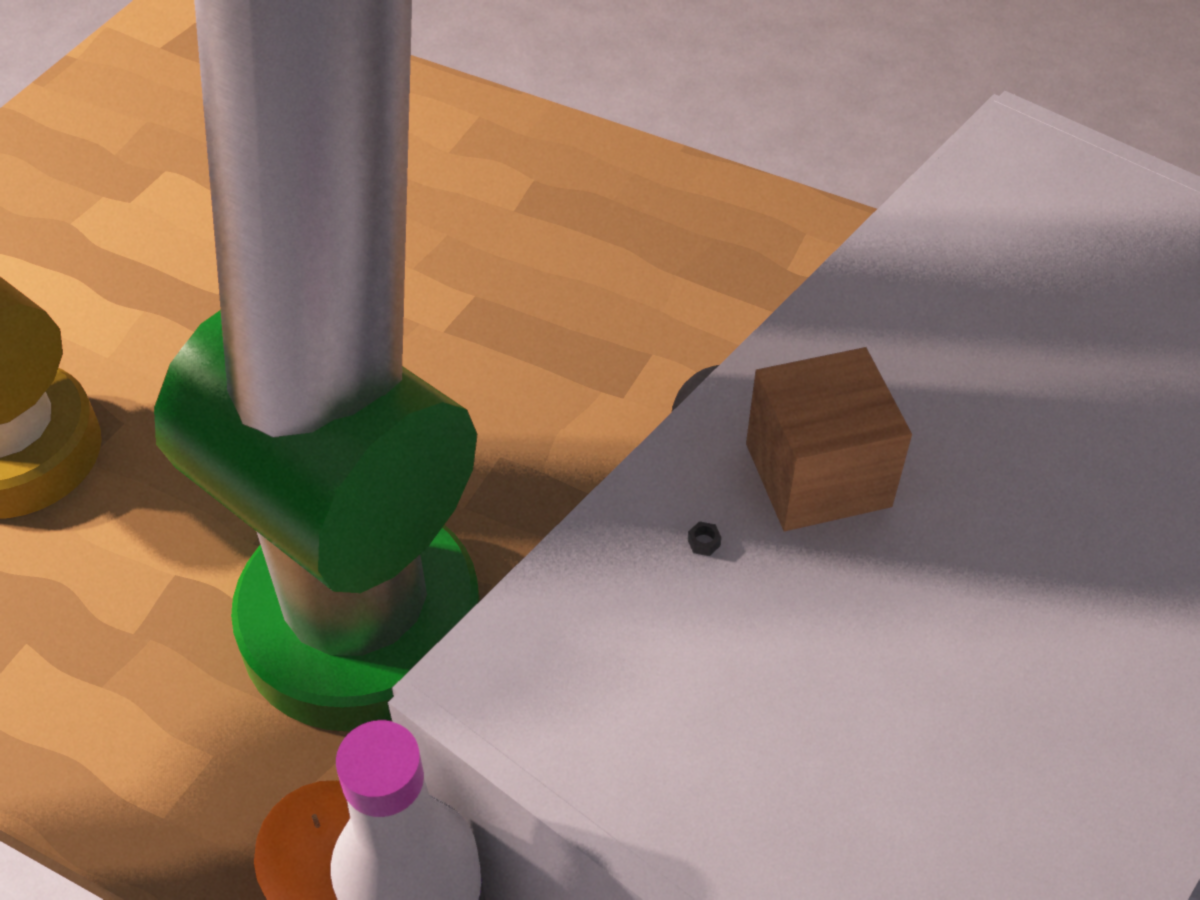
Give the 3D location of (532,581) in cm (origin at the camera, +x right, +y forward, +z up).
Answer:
(-2.9, 61.8, -5.7)

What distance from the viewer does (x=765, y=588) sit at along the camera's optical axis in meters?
0.62

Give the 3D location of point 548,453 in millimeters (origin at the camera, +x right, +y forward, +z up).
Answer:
(-32, 900, -2)

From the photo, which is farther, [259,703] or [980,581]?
[259,703]

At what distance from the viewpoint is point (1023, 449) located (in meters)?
0.66

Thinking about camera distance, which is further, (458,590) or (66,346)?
(66,346)

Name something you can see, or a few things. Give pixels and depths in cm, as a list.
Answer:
- nut (707, 531): 63.1 cm

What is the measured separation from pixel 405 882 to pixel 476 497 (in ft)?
1.15

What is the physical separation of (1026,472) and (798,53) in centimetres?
177.2

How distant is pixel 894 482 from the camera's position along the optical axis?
2.060 ft

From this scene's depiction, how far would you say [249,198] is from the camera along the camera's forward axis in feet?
1.81

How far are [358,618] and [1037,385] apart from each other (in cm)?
35.8

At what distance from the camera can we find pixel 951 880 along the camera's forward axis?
1.756 feet

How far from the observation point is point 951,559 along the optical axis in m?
0.63

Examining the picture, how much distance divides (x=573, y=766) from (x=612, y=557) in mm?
100

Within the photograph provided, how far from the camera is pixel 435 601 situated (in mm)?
789

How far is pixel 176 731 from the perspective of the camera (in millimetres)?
778

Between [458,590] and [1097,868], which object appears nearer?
[1097,868]
